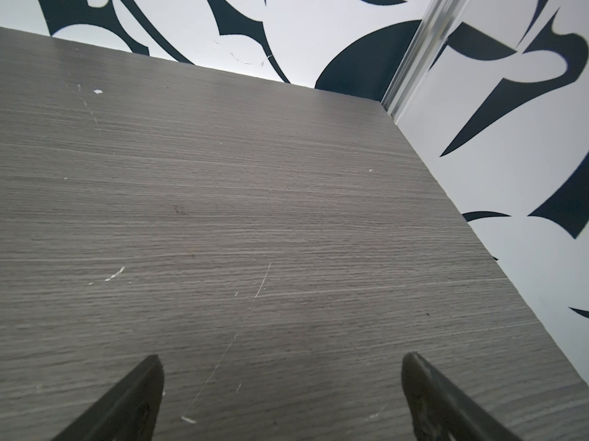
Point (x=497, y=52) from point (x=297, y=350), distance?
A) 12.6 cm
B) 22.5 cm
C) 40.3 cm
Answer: C) 40.3 cm
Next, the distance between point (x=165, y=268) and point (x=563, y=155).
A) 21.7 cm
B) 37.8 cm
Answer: B) 37.8 cm
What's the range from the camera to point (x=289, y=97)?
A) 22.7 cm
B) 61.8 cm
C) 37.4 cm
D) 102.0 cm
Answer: C) 37.4 cm
